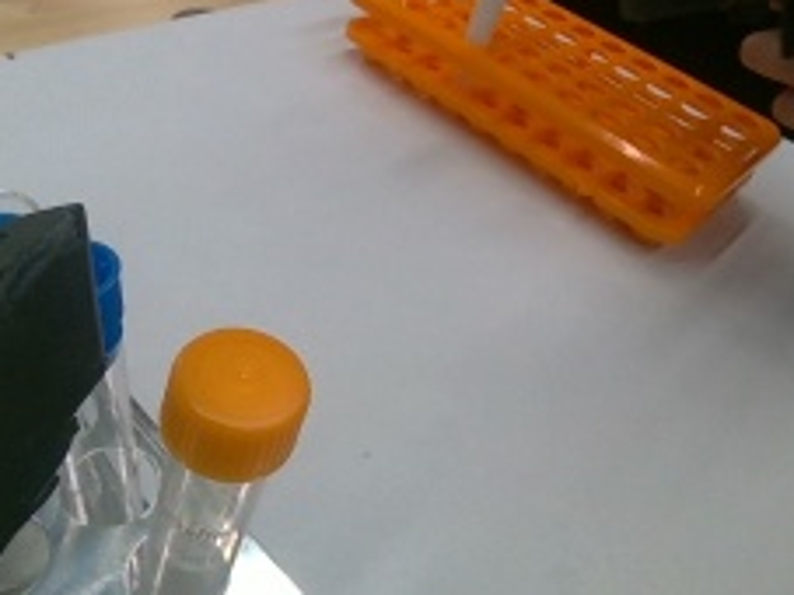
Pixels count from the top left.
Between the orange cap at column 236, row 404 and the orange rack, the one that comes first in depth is the orange cap.
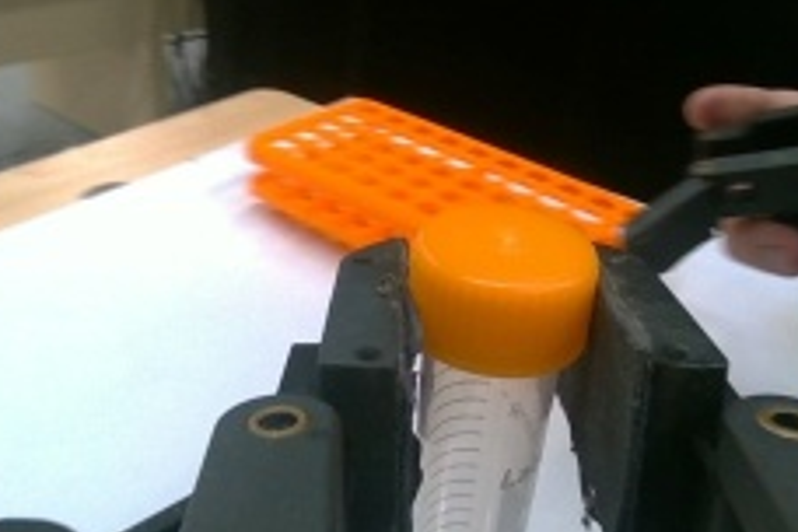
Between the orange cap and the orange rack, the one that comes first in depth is the orange cap.
